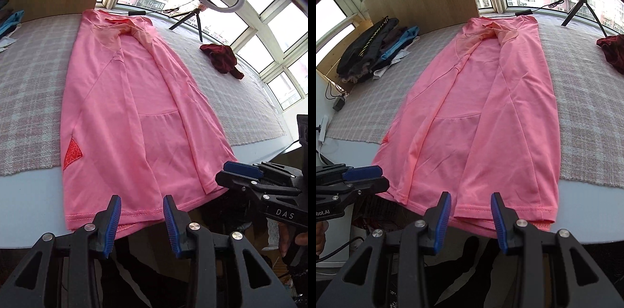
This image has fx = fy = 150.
depth of the pink shirt near (134, 123)	17.0cm.
est. distance the pink shirt near (134, 123) to the crumpled dark red garment near (221, 59)	45.3cm.
the crumpled dark red garment near (221, 59) depth from viewpoint	38.8cm.
